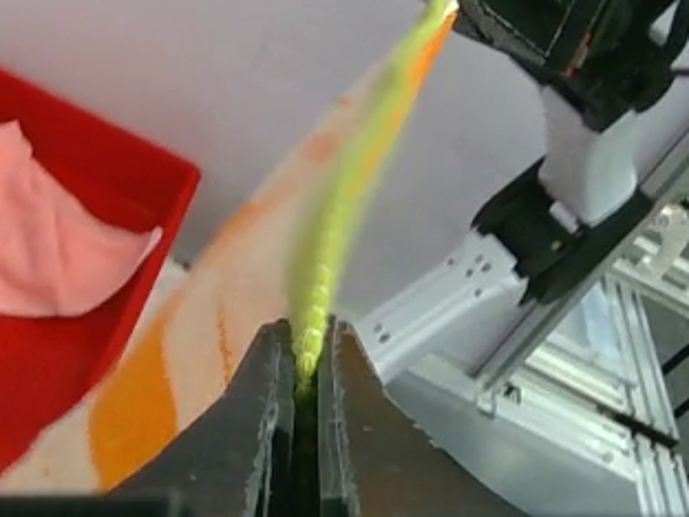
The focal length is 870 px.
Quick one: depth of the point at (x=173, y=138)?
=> 92.5cm
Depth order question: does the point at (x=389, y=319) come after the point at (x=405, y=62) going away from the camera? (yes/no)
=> yes
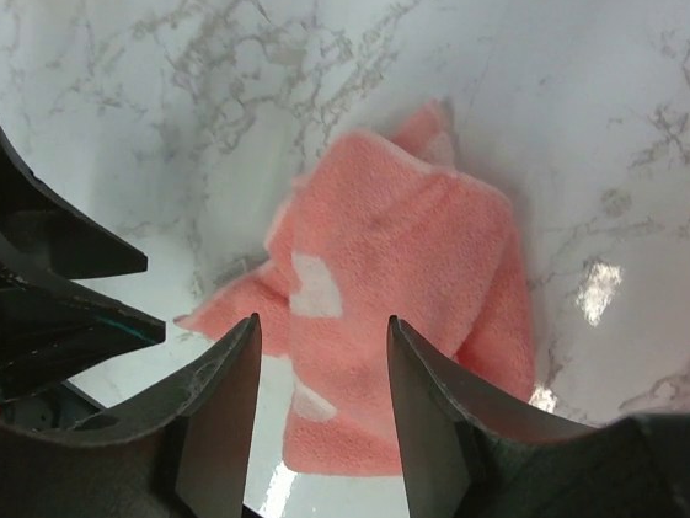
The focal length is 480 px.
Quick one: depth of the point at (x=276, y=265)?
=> 26.7cm
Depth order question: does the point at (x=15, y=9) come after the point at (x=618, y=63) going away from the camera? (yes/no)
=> yes
